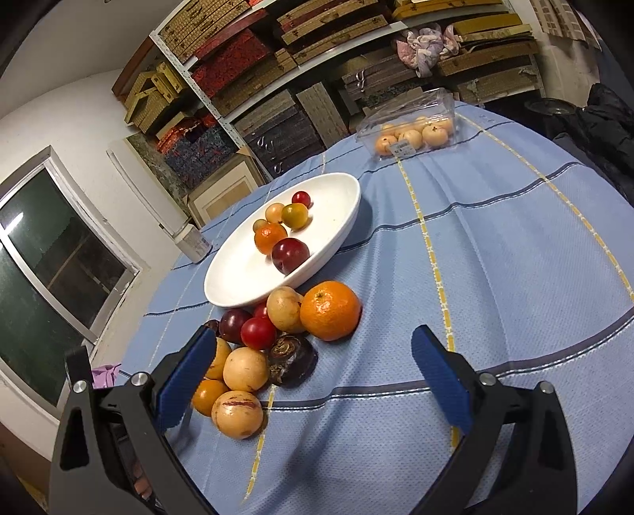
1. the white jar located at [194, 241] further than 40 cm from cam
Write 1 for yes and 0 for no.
1
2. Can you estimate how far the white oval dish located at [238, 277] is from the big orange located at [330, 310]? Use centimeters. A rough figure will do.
approximately 22 cm
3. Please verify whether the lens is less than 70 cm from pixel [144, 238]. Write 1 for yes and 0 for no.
0
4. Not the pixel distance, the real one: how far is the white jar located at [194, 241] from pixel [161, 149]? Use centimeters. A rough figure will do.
approximately 147 cm
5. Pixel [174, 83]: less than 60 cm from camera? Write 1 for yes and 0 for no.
0
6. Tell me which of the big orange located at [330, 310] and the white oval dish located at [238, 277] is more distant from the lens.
the white oval dish
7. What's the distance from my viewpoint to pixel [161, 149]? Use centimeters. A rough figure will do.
approximately 143 cm
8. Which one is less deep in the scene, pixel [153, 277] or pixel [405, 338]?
pixel [405, 338]
